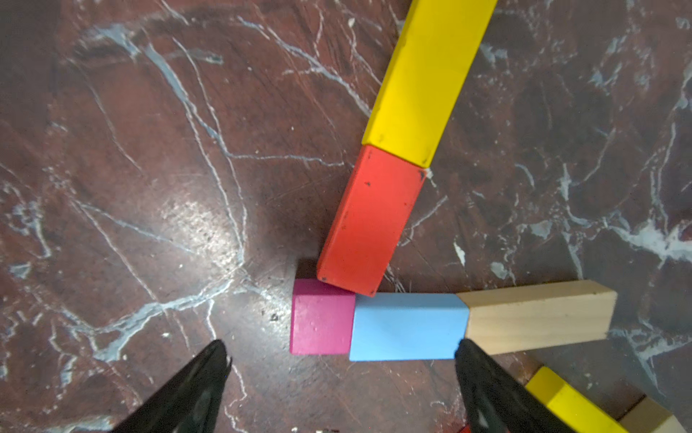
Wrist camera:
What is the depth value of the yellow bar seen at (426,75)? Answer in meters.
0.098 meters.

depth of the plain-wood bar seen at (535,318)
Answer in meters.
0.132 meters.

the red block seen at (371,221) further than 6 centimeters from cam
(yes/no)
Yes.

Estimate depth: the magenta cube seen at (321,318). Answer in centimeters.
11.5 centimeters.

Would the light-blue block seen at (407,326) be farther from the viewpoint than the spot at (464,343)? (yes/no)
Yes.

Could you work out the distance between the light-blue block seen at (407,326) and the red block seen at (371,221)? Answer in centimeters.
5.5 centimeters.

